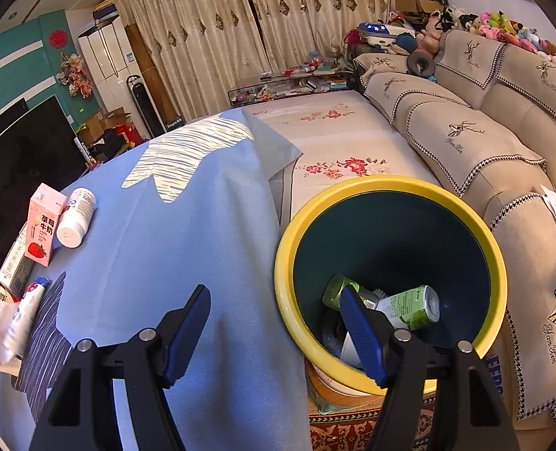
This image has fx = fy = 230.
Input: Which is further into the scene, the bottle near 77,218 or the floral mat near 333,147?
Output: floral mat
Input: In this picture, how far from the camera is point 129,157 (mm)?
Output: 324
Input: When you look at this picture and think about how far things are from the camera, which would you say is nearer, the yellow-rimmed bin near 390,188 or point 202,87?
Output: yellow-rimmed bin near 390,188
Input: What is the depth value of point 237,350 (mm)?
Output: 119
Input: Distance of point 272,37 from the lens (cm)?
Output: 194.2
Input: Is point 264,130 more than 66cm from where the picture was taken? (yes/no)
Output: no
